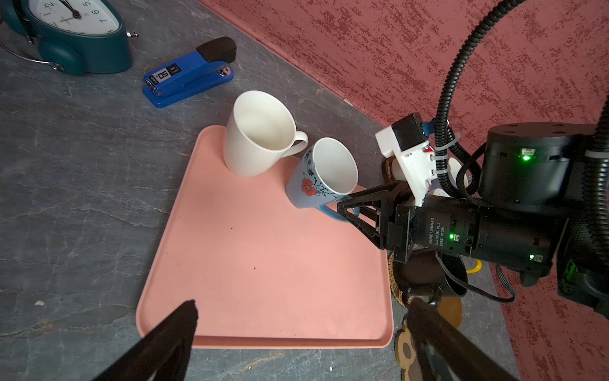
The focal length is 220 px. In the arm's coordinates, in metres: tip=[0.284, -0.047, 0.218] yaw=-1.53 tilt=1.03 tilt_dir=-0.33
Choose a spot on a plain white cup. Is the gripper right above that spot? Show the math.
Plain white cup: pixel (263, 134)
Spot straight below the gripper: (210, 307)
Error right in the image ≈ 0.028 m
Error up in the image ≈ 0.213 m
Image right, in the arm's axes = (cos(yaw), sin(yaw)) = (cos(-1.53), sin(-1.53)) = (0.041, -0.999)
Image up, in the arm's axes = (-sin(yaw), cos(yaw)) = (0.999, 0.041)
Move = error right × image right + error up × image up = 0.028 × (0.041, -0.999) + 0.213 × (0.999, 0.041) = (0.214, -0.019) m
New position = tip + move = (0.284, -0.047) + (0.214, -0.019) = (0.498, -0.066) m
Distance to move = √(0.214² + (-0.019)²) = 0.215 m
Lined up (within 0.02 m)? 0.215 ≥ 0.02, so no
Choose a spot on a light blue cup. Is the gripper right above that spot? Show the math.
Light blue cup: pixel (305, 191)
Spot straight below the gripper: (210, 307)
Error right in the image ≈ 0.098 m
Error up in the image ≈ 0.140 m
Image right, in the arm's axes = (cos(yaw), sin(yaw)) = (cos(-1.53), sin(-1.53)) = (0.041, -0.999)
Image up, in the arm's axes = (-sin(yaw), cos(yaw)) = (0.999, 0.041)
Move = error right × image right + error up × image up = 0.098 × (0.041, -0.999) + 0.140 × (0.999, 0.041) = (0.144, -0.092) m
New position = tip + move = (0.284, -0.047) + (0.144, -0.092) = (0.428, -0.139) m
Distance to move = √(0.144² + (-0.092)²) = 0.171 m
Lined up (within 0.02 m)? 0.171 ≥ 0.02, so no
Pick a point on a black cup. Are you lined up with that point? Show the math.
Black cup: pixel (422, 279)
Spot straight below the gripper: (210, 307)
Error right in the image ≈ 0.345 m
Error up in the image ≈ 0.036 m
Image right, in the arm's axes = (cos(yaw), sin(yaw)) = (cos(-1.53), sin(-1.53)) = (0.041, -0.999)
Image up, in the arm's axes = (-sin(yaw), cos(yaw)) = (0.999, 0.041)
Move = error right × image right + error up × image up = 0.345 × (0.041, -0.999) + 0.036 × (0.999, 0.041) = (0.050, -0.343) m
New position = tip + move = (0.284, -0.047) + (0.050, -0.343) = (0.334, -0.390) m
Distance to move = √(0.050² + (-0.343)²) = 0.347 m
Lined up (within 0.02 m)? 0.347 ≥ 0.02, so no
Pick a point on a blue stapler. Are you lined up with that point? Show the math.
Blue stapler: pixel (199, 70)
Spot straight below the gripper: (210, 307)
Error right in the image ≈ -0.072 m
Error up in the image ≈ 0.292 m
Image right, in the arm's axes = (cos(yaw), sin(yaw)) = (cos(-1.53), sin(-1.53)) = (0.041, -0.999)
Image up, in the arm's axes = (-sin(yaw), cos(yaw)) = (0.999, 0.041)
Move = error right × image right + error up × image up = -0.072 × (0.041, -0.999) + 0.292 × (0.999, 0.041) = (0.289, 0.084) m
New position = tip + move = (0.284, -0.047) + (0.289, 0.084) = (0.573, 0.037) m
Distance to move = √(0.289² + 0.084²) = 0.301 m
Lined up (within 0.02 m)? 0.301 ≥ 0.02, so no
